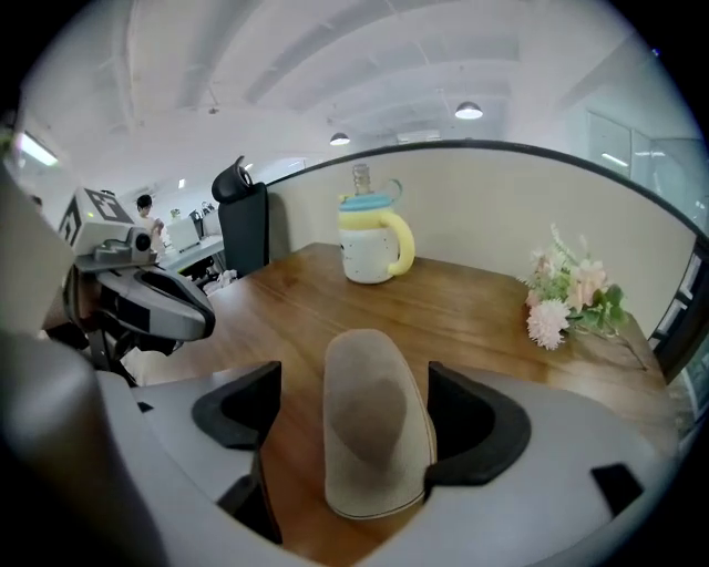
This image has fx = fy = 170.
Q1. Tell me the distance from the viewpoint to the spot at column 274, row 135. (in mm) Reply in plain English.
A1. Estimated at 3335 mm.

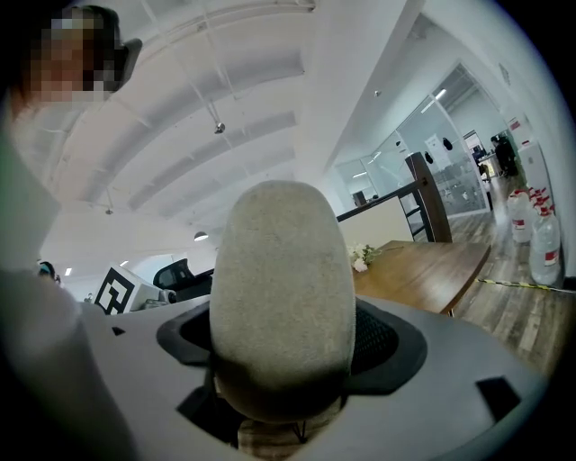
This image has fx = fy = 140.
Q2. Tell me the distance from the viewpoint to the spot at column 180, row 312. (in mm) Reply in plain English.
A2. Estimated at 59 mm.

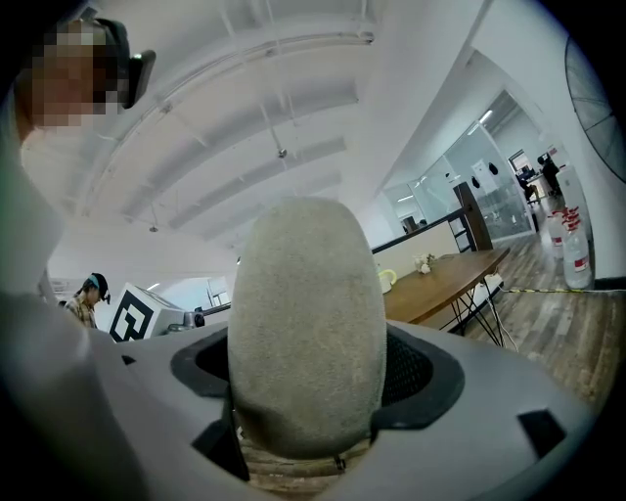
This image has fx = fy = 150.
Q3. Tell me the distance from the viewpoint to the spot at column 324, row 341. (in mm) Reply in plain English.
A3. Estimated at 66 mm.

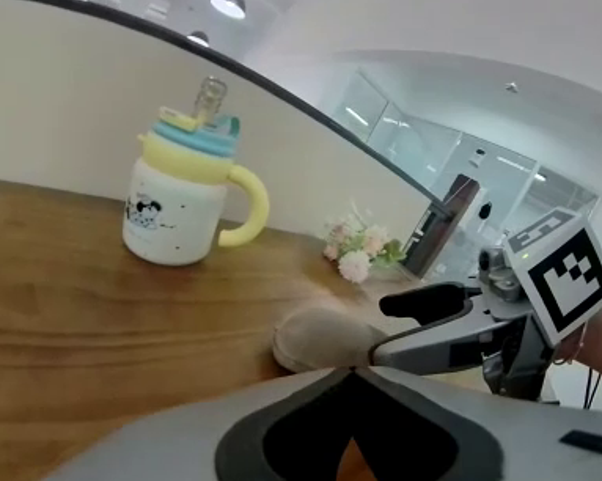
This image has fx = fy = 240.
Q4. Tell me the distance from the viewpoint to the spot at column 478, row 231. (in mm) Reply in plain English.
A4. Estimated at 2627 mm.

